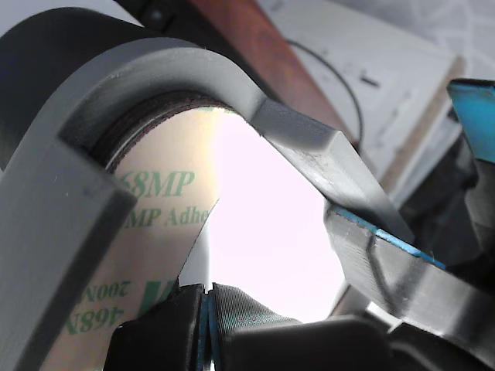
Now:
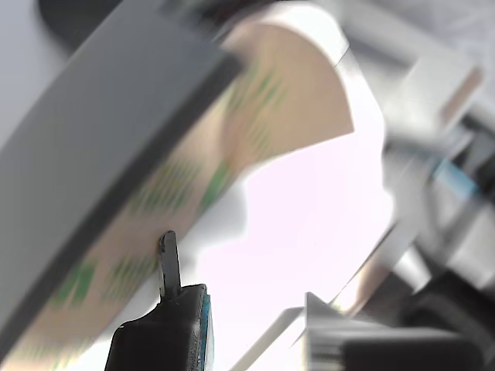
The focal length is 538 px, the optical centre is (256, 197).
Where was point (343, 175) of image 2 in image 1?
[284, 248]
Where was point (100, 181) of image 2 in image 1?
[23, 330]
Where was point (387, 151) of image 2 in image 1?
[329, 215]
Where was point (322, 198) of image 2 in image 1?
[266, 273]
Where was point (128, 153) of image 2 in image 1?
[40, 306]
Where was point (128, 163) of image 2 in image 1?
[41, 315]
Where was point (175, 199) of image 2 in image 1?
[110, 312]
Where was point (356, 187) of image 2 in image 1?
[303, 254]
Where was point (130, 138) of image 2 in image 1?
[40, 292]
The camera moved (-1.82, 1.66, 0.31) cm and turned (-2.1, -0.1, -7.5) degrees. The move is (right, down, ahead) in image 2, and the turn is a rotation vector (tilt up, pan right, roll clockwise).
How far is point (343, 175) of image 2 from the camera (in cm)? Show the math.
Match in image 1: (284, 248)
Lens distortion: small
Corrected for the turn = (284, 248) rotated by (2.1, 0.1, 7.5) degrees = (279, 231)
Disparity in x = 279 - 343 = -64 px
Pixels from centre = 279 - 256 = 23 px
Depth = (focal length * move right - pixels from centre * move ahead) / disparity = (538 * (-1.82) - 23 * 0.31) / (-64) = (-979.16 - 7.13) / (-64) = -986.29 / (-64) = 15.4 cm
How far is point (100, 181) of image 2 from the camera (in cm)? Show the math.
Match in image 1: (23, 330)
Lens distortion: too large to triangulate
Depth by eye: about 7.5 cm
